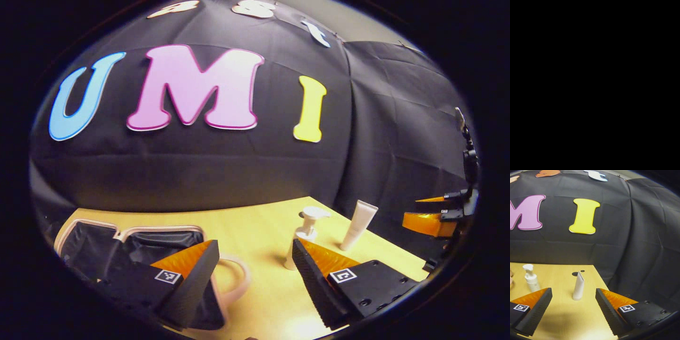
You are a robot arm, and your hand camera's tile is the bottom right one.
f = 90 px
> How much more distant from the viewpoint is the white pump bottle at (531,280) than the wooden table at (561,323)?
Approx. 5.3 cm
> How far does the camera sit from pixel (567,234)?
Approx. 47.3 cm
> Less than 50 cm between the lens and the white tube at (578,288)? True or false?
True
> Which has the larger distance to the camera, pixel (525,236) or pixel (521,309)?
Pixel (525,236)
